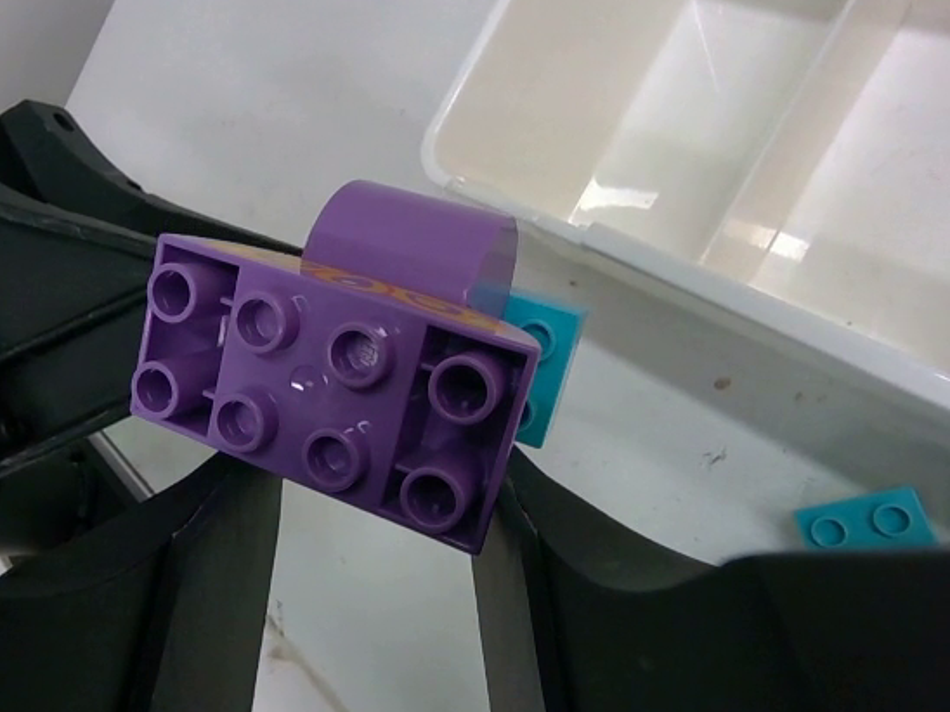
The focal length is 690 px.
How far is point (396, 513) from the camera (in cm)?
9.7
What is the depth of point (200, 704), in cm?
8.7
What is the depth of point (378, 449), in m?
0.10
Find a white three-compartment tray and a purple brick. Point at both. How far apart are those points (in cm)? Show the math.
White three-compartment tray: at (704, 104), depth ≈ 26.5 cm
Purple brick: at (370, 390), depth ≈ 9.7 cm
Difference in the image plane ≈ 15.9 cm
Depth difference = 26.5 - 9.7 = 16.8 cm
Straight-line distance = √(difference in the image plane² + depth difference²) = √(15.9² + 16.8²) = 23.1 cm
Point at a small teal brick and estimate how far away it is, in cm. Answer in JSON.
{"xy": [890, 518], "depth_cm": 18.9}
